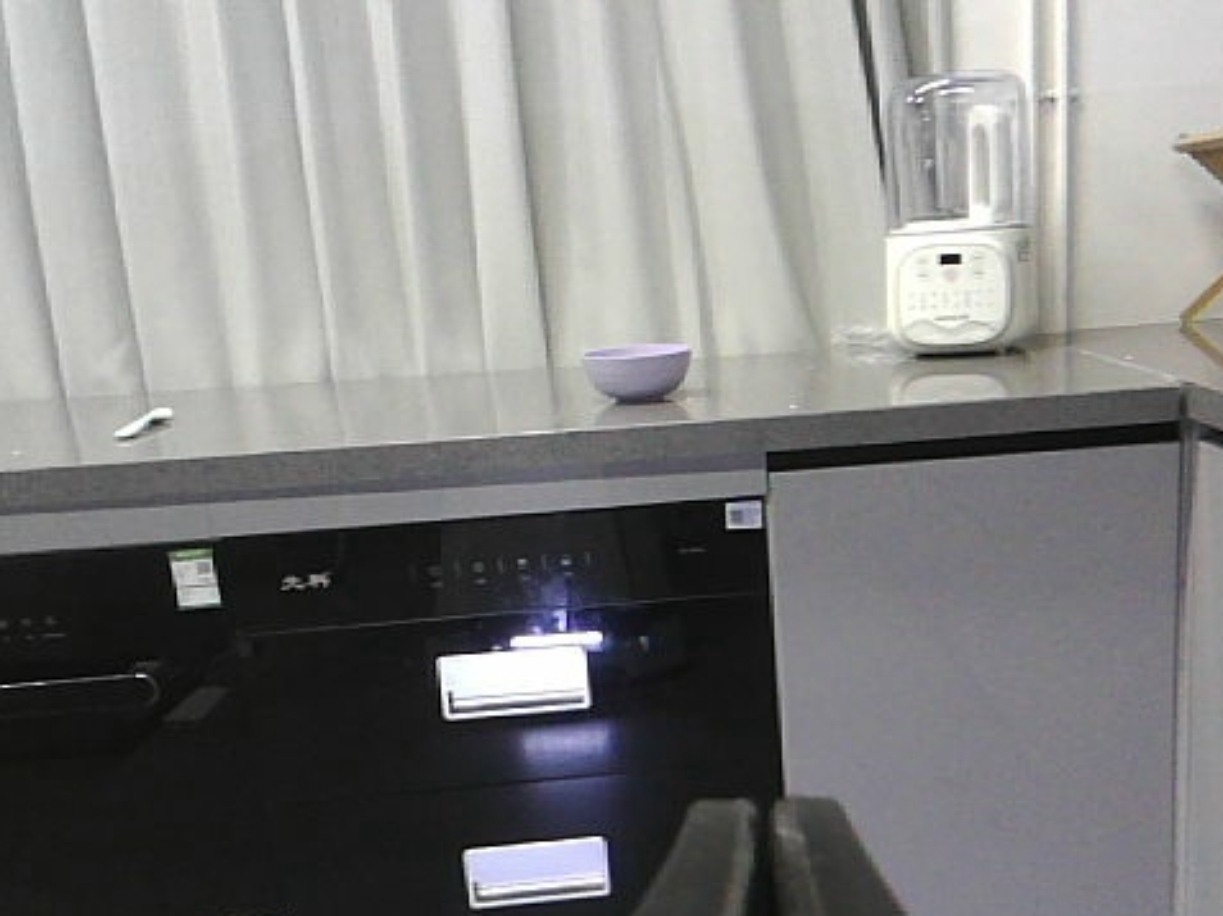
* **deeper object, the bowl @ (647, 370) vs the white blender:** The white blender
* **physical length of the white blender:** 0.37 m
